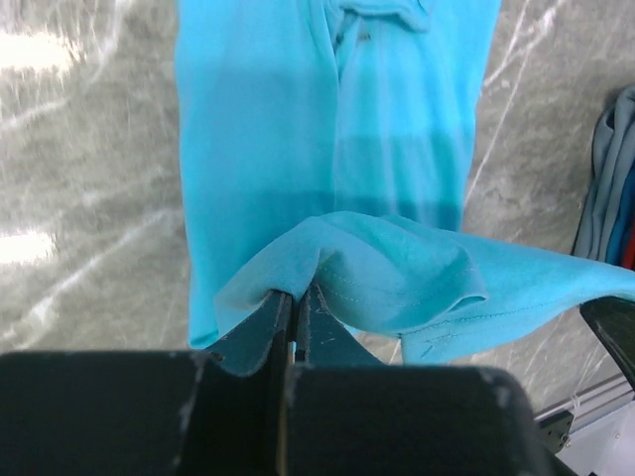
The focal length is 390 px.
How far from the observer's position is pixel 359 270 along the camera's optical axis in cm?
14.9

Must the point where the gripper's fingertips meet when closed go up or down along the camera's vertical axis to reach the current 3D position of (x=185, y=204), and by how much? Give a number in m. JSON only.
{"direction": "up", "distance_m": 0.037}

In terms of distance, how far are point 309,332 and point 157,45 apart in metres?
0.165

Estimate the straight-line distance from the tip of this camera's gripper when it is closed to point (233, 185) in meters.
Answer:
0.088

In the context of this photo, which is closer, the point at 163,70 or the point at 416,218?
the point at 163,70

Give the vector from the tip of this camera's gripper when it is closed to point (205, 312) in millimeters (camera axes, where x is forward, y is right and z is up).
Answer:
(84, -60, -26)

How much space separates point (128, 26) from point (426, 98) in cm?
17.3

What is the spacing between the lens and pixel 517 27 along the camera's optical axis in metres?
0.274

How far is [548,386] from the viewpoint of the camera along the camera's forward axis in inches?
19.12

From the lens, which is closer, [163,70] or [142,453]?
[142,453]

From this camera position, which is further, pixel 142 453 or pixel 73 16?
pixel 73 16

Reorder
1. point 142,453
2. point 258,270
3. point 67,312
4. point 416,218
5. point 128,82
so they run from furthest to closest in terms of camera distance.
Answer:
point 416,218
point 67,312
point 128,82
point 258,270
point 142,453

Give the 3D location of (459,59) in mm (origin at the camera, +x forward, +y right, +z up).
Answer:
(251, 94, 118)

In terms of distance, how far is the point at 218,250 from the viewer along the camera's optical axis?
220 millimetres

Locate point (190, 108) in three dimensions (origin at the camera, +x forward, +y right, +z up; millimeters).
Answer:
(193, -62, 66)

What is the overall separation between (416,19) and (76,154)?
194 mm

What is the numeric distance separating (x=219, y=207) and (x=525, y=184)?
0.876ft

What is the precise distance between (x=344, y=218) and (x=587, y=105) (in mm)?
306

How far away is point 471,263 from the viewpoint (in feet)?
0.532

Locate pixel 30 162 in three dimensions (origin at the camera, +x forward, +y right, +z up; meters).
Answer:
(0.178, -0.132, 0.036)

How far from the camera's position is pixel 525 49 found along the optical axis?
28.4cm

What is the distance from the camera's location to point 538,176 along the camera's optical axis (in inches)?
13.35

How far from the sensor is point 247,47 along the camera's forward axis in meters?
0.192

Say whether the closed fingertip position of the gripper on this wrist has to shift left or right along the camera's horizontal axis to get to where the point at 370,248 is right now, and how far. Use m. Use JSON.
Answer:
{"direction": "right", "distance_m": 0.028}

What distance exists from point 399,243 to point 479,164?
0.593 ft

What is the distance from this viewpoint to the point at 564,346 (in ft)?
1.536

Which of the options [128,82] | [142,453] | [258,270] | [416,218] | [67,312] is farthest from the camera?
[416,218]
